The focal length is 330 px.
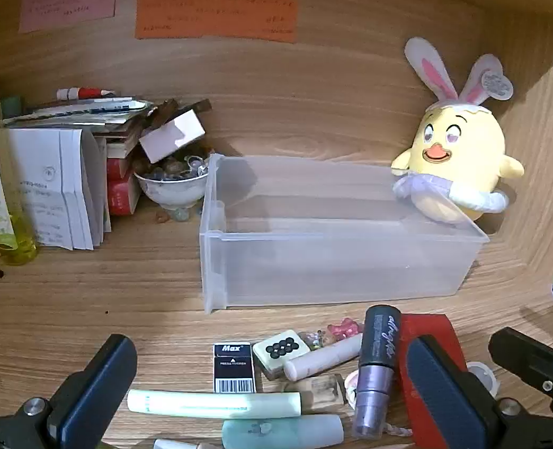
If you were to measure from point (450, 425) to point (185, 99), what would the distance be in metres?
0.44

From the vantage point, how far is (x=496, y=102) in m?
0.41

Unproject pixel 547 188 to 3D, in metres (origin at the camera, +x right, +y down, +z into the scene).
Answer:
(0.369, -0.056, 0.329)

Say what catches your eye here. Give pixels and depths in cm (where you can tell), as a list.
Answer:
- purple tube (376,374): 18.0 cm
- black Max box (235,369): 20.6 cm
- empty clear plastic bin (341,241)
- red packet (432,328)
- pink pen (325,358): 20.8 cm
- teal tube (283,433): 16.0 cm

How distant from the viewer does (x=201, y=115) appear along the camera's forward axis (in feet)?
1.38

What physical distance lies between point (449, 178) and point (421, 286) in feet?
0.57

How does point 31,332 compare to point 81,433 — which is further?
point 31,332

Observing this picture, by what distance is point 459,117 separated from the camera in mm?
374

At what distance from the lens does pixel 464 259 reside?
274 mm

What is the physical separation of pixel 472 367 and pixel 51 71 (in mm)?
572

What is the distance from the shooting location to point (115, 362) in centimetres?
8.4

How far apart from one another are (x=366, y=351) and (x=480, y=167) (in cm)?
30.8

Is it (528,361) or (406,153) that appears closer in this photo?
(528,361)

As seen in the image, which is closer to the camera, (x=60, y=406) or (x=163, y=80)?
(x=60, y=406)

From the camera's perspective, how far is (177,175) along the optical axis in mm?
357

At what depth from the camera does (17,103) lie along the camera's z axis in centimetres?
32.0

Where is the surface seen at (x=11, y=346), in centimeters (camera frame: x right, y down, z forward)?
(-22.0, 9.7, 18.8)

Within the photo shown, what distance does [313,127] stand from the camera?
1.512ft
